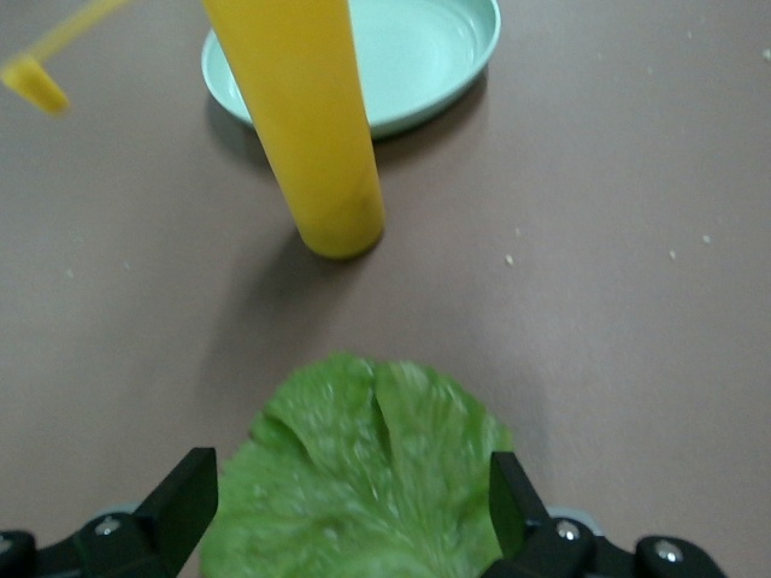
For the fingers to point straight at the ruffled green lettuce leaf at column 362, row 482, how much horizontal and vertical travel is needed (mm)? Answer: 1 millimeter to the right, then 12 millimeters down
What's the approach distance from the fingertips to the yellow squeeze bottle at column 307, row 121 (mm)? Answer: 22 millimeters
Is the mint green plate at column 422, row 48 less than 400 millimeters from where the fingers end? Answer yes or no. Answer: yes
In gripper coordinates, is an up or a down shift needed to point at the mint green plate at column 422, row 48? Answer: up
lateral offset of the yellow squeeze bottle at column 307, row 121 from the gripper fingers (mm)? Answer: 19 millimeters to the left
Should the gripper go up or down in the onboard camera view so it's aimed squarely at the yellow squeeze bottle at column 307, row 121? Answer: up
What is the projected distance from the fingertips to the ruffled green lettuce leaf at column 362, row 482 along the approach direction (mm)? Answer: 7 millimeters
